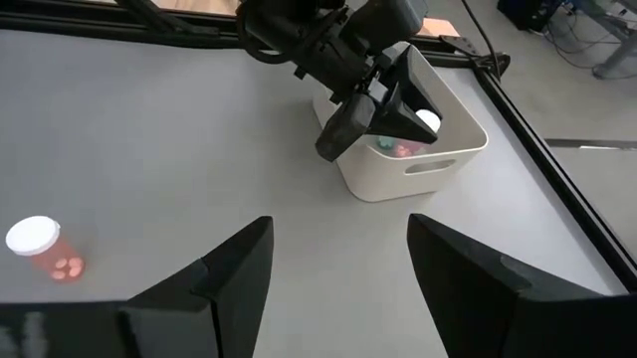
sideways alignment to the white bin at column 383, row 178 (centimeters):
right by 5.5
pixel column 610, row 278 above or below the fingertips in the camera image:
below
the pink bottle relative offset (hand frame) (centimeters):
left by 19.2, down by 5.8, forward by 8.3
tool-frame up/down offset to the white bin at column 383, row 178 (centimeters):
down by 5.6
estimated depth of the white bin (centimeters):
31.2
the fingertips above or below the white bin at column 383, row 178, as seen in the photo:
below
